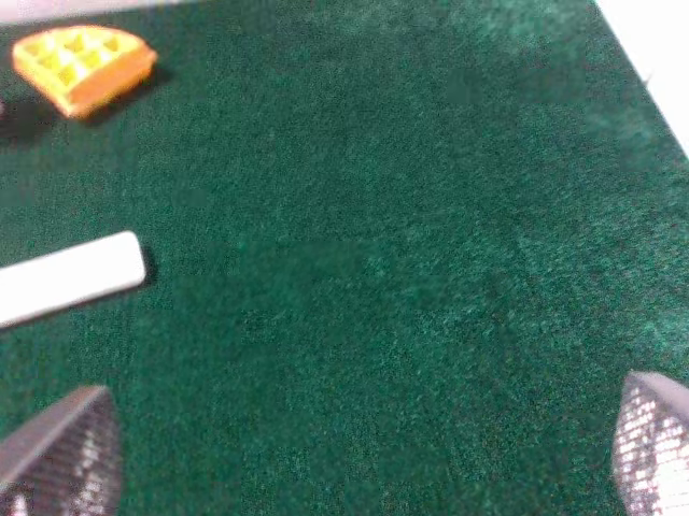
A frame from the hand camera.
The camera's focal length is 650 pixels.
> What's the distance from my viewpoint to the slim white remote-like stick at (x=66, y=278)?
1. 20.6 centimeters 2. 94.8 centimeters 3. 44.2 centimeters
3.
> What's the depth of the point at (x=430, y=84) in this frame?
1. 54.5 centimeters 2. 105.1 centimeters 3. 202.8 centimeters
1.
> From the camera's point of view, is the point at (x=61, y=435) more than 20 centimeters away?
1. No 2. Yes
1.
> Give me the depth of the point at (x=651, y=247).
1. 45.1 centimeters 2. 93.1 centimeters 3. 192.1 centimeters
1.
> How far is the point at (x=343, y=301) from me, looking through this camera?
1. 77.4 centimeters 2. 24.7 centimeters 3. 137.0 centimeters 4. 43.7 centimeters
4.
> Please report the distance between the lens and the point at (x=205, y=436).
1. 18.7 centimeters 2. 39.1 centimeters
2.
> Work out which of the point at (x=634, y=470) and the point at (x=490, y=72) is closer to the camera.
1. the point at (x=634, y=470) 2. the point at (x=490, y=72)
1.
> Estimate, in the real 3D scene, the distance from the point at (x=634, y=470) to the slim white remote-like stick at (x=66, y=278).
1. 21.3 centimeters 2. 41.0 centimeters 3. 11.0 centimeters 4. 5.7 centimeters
2.
